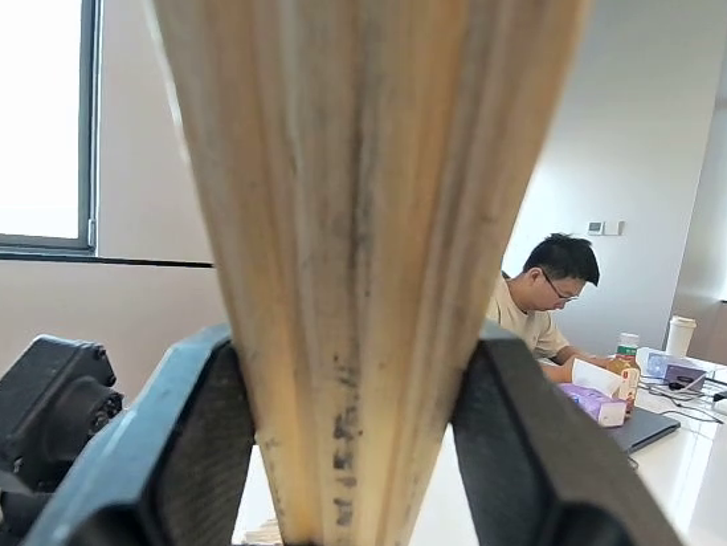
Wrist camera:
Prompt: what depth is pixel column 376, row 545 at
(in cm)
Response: Approximately 10 centimetres.

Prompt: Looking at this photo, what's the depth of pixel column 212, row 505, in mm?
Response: It's about 64 millimetres away.

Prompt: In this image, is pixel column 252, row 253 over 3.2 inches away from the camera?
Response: nope

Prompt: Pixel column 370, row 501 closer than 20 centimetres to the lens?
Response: yep

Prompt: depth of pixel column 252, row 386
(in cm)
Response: About 8 centimetres.

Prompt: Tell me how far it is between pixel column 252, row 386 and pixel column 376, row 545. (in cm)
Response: Estimated: 6 centimetres.

